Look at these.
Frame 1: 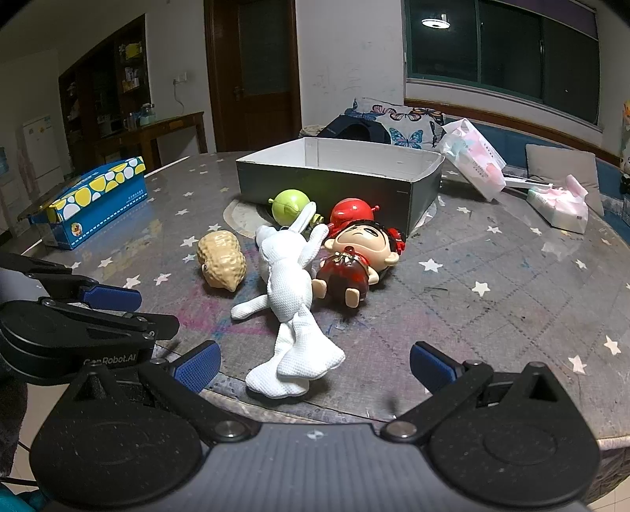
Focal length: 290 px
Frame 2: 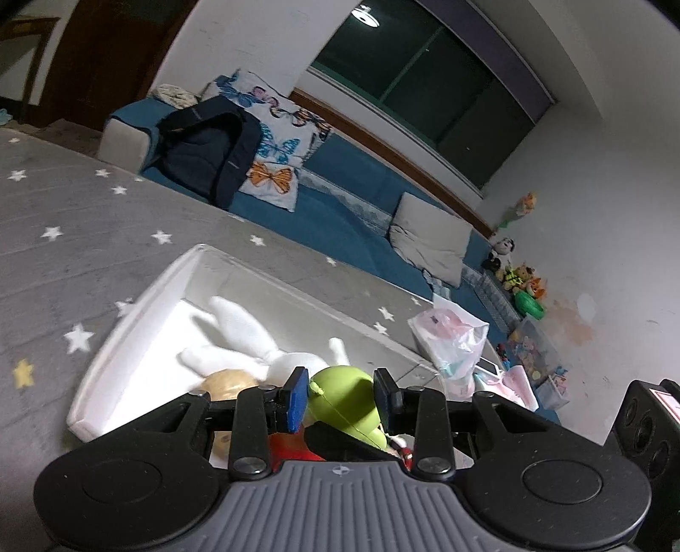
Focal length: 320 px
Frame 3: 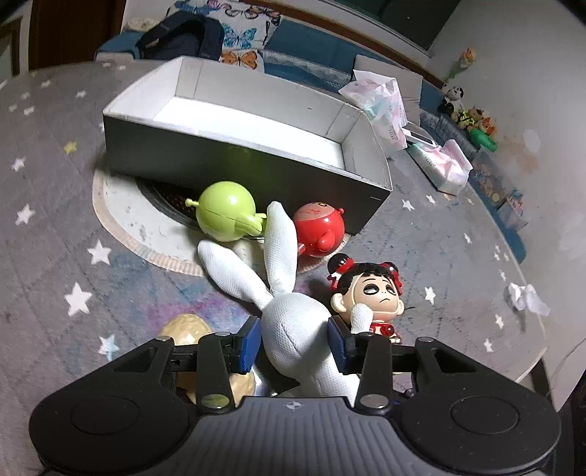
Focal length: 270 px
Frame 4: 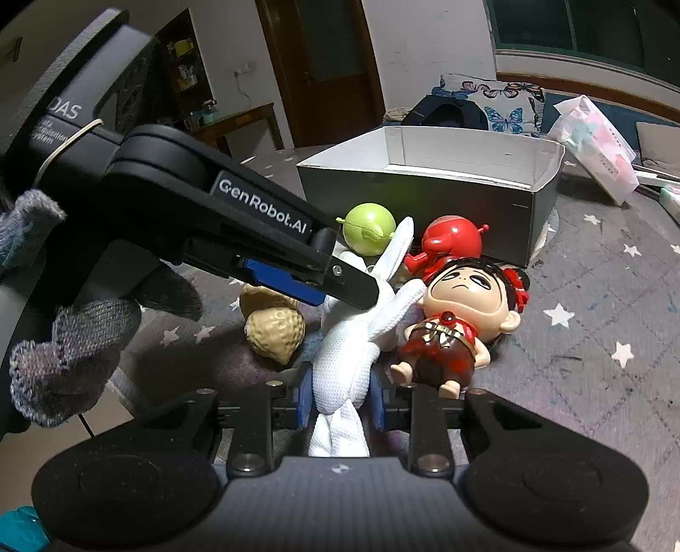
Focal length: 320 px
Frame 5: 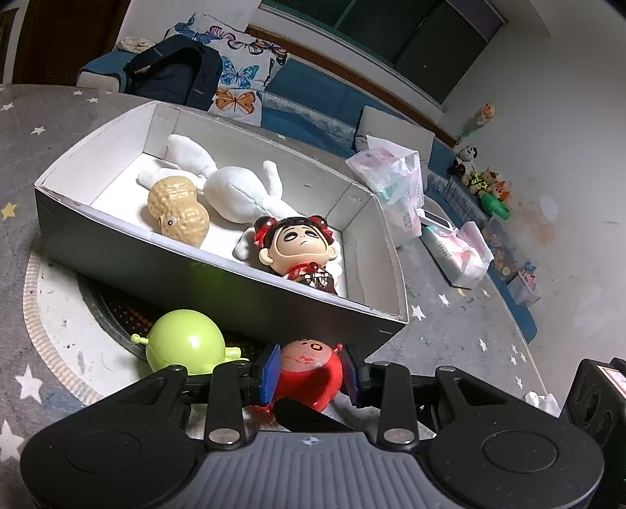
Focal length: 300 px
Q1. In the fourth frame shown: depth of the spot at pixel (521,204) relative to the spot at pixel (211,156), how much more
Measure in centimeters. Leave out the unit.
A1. 12

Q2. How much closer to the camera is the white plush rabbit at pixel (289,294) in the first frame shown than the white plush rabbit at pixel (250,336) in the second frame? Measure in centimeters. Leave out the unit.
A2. 5

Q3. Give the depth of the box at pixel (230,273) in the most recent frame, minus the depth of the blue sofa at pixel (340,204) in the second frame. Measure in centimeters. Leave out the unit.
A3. -166

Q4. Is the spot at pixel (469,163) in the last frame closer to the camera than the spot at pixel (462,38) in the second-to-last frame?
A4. no

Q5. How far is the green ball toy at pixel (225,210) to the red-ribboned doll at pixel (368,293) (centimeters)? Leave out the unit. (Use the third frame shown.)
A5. 12

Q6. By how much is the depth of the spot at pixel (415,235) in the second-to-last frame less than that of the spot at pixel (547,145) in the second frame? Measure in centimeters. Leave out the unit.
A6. 193

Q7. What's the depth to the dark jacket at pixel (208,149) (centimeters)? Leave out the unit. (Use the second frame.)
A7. 98

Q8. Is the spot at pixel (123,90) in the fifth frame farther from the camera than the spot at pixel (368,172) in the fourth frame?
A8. yes

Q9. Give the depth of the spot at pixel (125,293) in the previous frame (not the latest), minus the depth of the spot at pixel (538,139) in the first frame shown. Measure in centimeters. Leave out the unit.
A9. -136

